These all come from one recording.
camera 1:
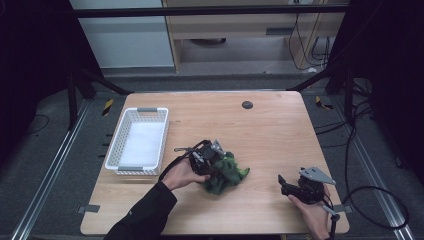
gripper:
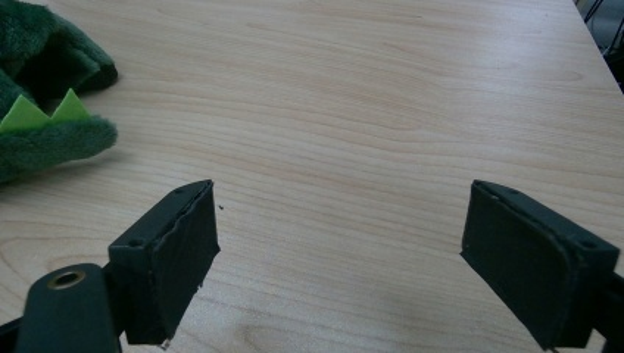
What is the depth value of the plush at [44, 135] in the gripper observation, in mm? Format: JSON {"estimate_mm": 139}
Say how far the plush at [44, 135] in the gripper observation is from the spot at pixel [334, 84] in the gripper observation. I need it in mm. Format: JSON {"estimate_mm": 156}
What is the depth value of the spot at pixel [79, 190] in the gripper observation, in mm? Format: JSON {"estimate_mm": 154}
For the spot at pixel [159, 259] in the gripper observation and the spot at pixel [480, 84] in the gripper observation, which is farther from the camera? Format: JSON {"estimate": "spot at pixel [480, 84] in the gripper observation"}
